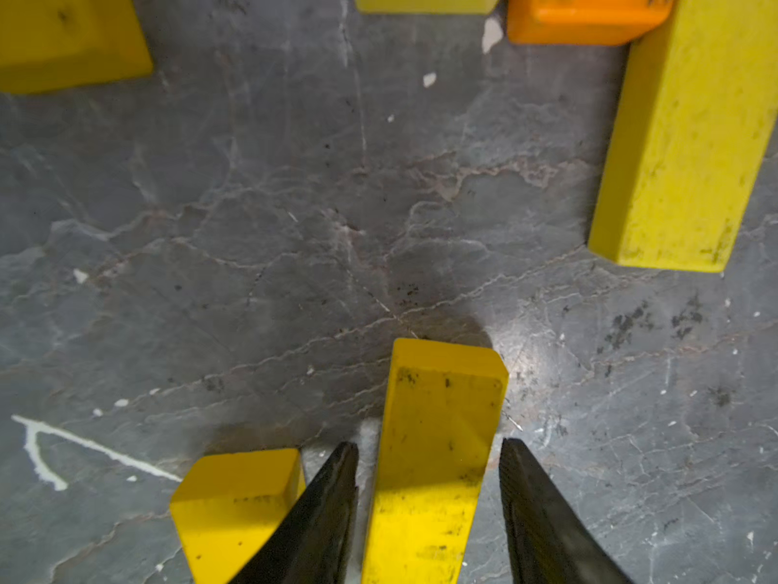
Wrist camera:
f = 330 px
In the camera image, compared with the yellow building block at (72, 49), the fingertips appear lower.
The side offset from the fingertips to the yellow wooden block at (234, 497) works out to 5.0 cm to the left.
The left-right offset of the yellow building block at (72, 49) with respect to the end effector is 6.2 cm to the left.
